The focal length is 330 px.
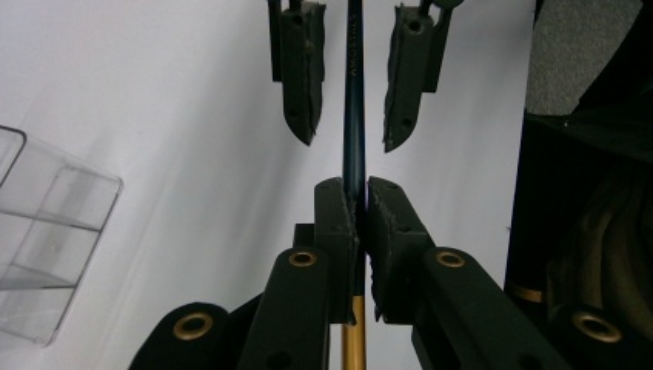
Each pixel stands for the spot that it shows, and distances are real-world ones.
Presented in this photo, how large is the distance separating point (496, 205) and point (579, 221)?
15.1 centimetres

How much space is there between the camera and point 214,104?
0.28 m

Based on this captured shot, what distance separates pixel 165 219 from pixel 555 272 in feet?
1.16

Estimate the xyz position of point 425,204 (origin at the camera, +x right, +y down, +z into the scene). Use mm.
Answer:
(74, 15, 246)

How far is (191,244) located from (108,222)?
69mm

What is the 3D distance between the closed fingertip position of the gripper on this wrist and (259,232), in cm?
14.8

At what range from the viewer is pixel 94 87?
28.7 cm

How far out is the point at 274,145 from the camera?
264 millimetres

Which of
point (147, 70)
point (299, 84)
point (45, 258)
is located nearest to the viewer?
point (299, 84)

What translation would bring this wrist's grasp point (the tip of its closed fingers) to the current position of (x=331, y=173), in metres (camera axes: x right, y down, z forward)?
(-0.005, -0.015, 0.144)

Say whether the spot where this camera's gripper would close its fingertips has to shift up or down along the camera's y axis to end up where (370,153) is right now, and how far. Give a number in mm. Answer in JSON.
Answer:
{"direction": "up", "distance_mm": 31}

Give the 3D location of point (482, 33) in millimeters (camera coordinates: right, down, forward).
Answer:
(136, -130, 285)

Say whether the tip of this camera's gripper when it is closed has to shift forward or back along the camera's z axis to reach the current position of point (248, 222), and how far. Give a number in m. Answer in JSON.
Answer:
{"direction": "forward", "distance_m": 0.135}

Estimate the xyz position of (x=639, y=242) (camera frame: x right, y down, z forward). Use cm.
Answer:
(27.1, 5.0, 28.5)

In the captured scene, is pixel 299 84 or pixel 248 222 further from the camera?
pixel 248 222

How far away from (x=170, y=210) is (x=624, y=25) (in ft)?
4.49

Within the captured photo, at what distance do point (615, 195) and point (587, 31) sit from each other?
0.99 m

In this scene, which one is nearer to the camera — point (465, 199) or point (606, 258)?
point (465, 199)

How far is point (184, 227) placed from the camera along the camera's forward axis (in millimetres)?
249

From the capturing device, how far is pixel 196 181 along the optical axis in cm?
25.8

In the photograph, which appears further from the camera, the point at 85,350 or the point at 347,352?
the point at 85,350

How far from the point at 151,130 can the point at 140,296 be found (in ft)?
0.43

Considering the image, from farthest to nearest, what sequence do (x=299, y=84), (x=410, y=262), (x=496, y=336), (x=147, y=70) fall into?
(x=147, y=70), (x=299, y=84), (x=410, y=262), (x=496, y=336)

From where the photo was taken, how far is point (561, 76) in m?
0.96

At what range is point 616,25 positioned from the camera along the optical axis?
1008 mm

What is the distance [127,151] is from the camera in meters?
0.27

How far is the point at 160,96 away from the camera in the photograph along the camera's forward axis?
0.28 meters
